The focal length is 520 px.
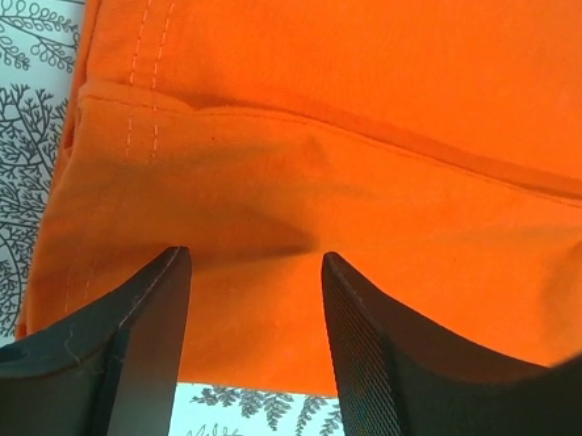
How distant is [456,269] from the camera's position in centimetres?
19.2

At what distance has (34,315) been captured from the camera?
0.481 ft

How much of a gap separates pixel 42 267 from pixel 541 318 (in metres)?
0.189

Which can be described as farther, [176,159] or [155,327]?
[176,159]

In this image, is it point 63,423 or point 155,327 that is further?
point 155,327

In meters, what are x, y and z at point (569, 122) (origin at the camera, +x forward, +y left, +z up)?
(0.182, -0.096, 0.033)

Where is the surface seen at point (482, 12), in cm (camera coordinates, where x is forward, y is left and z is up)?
(15.6, -5.8, 6.2)

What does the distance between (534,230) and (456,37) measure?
7.7 centimetres

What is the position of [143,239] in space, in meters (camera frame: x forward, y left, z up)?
(0.149, 0.043, -0.006)

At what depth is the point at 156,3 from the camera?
0.413 feet

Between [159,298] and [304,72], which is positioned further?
[304,72]

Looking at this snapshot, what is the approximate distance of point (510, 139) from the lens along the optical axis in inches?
7.01

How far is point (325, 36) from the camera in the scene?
14.4 cm

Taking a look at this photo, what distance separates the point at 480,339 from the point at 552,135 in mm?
83

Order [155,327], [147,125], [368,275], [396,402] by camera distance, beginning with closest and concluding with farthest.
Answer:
[396,402] → [155,327] → [147,125] → [368,275]

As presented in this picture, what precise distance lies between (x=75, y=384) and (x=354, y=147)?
11.3 centimetres

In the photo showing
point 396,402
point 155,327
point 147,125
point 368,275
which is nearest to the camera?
point 396,402

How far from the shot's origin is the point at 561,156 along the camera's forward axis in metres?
0.187

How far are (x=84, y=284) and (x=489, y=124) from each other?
13.8 cm

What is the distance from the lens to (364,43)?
0.149 metres

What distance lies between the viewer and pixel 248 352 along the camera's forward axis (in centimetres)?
17.7

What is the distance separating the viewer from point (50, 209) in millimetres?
135
